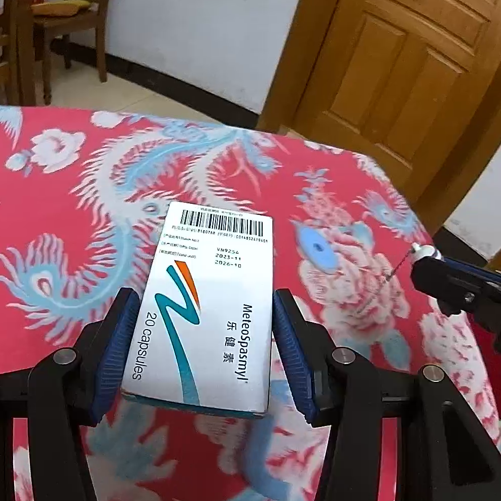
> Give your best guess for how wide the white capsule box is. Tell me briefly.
Just about 49 millimeters.
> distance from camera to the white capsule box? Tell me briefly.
Approximately 110 millimeters.
